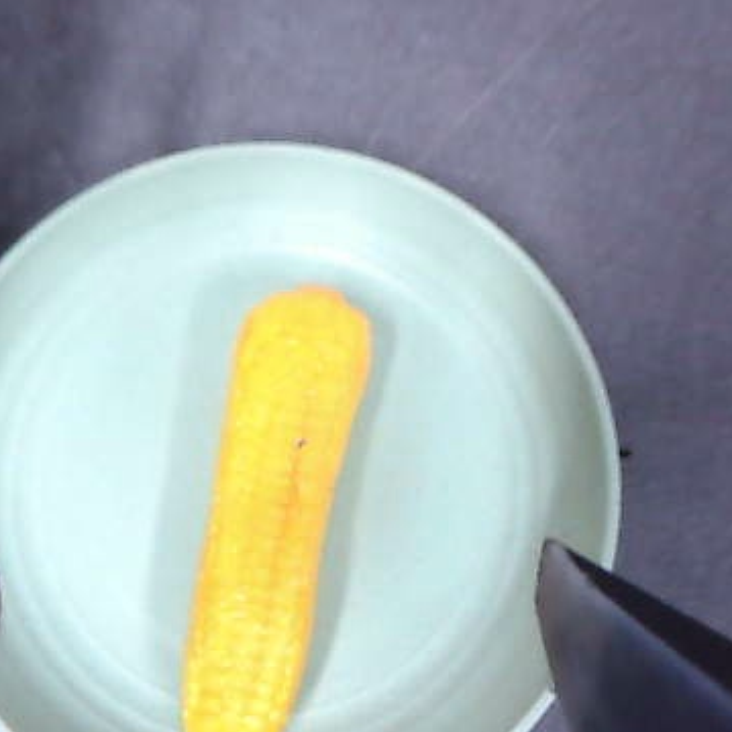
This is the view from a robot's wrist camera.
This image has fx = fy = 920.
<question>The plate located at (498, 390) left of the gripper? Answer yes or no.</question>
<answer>no</answer>
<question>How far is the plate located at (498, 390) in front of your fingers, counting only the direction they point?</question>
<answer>About 5.8 in along the axis.</answer>
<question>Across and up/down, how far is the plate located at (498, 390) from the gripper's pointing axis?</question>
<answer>Move 2.8 in to the right and 1.2 in down.</answer>
